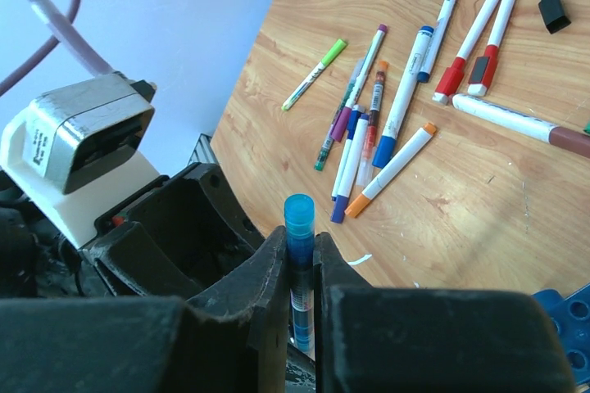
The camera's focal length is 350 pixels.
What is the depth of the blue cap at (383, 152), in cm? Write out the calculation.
Physical size: about 3.1 cm
Edge pixels: (379, 167), (389, 136)
Size in pixels = sqrt((389 - 379)^2 + (167 - 136)^2) = 33 px
Depth = focal length * physical size / size in pixels = 350 * 3.1 / 33 = 32.9 cm
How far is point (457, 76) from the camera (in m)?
0.301
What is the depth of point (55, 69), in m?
0.673
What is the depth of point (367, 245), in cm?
34.6
